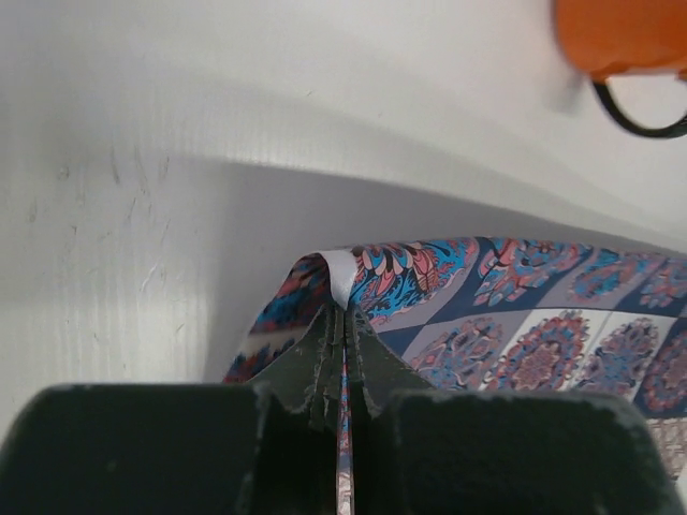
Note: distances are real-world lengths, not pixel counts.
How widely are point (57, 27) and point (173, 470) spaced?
20.4 centimetres

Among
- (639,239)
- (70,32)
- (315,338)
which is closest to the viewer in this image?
(315,338)

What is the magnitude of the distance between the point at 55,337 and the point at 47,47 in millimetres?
129

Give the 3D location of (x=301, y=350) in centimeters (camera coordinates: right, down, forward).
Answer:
(-1.0, 2.1, 9.8)

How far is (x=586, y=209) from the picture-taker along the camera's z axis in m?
0.32

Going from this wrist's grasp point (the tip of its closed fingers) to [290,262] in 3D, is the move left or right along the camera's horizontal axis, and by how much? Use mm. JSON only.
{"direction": "left", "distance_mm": 30}

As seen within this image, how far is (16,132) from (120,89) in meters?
0.04

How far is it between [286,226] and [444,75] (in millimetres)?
125

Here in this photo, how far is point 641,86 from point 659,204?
10.6cm

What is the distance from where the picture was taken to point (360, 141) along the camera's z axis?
0.23m

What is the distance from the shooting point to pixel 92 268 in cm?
19.9

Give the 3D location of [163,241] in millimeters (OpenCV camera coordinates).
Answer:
(-90, -10, 209)

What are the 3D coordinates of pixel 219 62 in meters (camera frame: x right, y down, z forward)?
(-0.058, -0.092, 0.194)

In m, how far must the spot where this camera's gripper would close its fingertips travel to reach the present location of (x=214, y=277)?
0.10

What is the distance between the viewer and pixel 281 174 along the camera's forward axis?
22.0cm

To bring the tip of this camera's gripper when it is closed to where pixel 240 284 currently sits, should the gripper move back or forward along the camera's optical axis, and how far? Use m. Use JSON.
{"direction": "forward", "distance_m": 0.082}

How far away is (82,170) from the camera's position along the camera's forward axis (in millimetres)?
185

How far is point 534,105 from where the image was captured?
0.27 metres

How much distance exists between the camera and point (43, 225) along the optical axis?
0.611 feet

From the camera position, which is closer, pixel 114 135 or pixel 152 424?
pixel 152 424

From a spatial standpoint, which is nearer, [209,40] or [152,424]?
[152,424]

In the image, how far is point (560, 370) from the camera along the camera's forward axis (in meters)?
0.34

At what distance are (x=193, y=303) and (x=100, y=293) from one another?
4.4 centimetres

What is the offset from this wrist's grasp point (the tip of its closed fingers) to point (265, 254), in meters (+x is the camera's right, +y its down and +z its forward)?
(-0.043, -0.022, 0.083)

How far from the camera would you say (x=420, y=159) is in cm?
24.9

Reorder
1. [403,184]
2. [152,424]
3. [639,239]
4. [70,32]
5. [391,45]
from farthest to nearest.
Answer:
[639,239], [403,184], [391,45], [70,32], [152,424]
